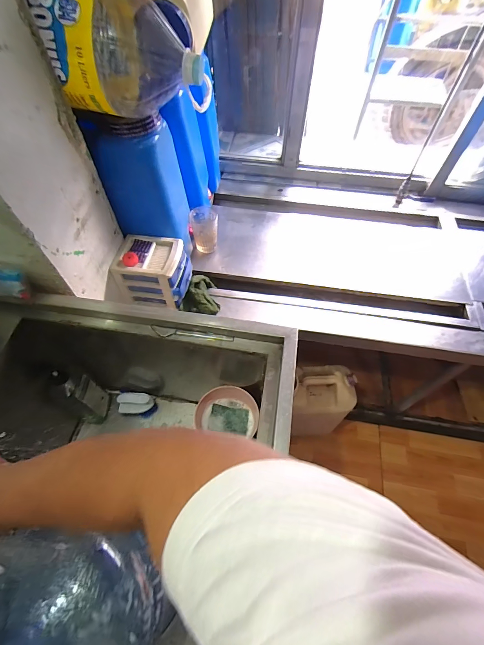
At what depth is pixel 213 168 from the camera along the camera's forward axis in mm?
1067

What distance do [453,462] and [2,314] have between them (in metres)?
1.539

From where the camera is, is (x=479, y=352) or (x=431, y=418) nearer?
(x=479, y=352)

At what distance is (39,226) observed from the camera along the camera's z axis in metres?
0.542

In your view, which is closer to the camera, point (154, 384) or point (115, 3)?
point (115, 3)

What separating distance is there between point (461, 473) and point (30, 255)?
5.082 feet

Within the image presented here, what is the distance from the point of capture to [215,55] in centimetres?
122.9

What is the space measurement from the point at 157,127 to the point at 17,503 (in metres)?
0.729

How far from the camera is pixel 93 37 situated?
19.57 inches

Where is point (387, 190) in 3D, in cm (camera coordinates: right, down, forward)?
(54.8, -49.8, 115.6)

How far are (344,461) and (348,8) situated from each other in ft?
7.644

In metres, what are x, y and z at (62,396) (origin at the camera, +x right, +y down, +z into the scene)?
(-0.460, 0.190, 0.790)

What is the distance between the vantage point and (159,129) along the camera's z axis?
0.697 meters

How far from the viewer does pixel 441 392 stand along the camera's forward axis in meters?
1.356

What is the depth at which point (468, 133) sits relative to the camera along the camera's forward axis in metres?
0.983

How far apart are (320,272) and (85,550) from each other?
0.916m

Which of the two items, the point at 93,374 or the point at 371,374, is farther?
the point at 371,374

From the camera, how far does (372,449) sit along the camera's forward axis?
1243 mm

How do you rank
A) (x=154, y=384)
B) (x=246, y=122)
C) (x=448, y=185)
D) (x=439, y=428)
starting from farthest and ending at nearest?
(x=246, y=122), (x=439, y=428), (x=448, y=185), (x=154, y=384)

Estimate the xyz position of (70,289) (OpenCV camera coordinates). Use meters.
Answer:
(-0.357, -0.068, 0.638)

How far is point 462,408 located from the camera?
1339mm

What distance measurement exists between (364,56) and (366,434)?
199.2cm

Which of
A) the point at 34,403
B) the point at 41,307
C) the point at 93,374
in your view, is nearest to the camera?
the point at 41,307
